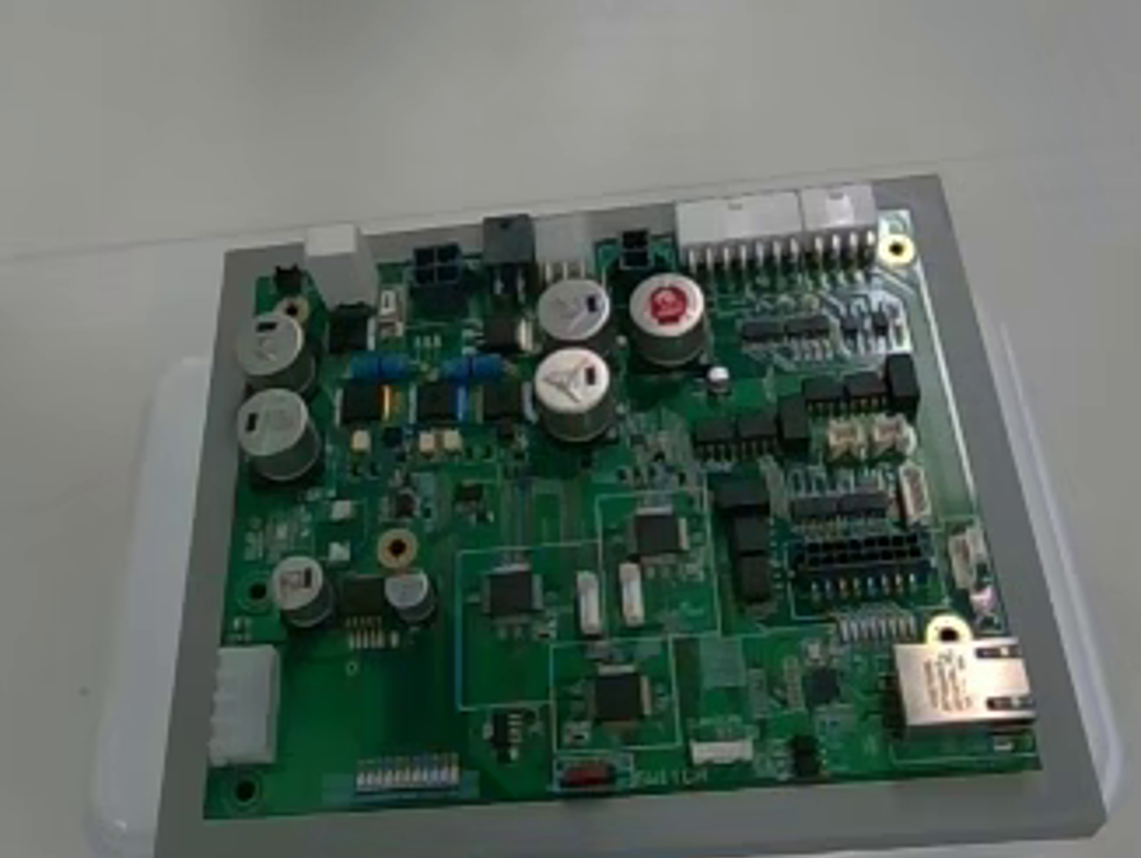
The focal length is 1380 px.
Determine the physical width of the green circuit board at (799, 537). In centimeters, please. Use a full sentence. The width across the green circuit board at (799, 537) works out to 16.9 centimetres.
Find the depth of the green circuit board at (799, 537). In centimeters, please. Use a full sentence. The green circuit board at (799, 537) appears at a camera distance of 30.1 centimetres.
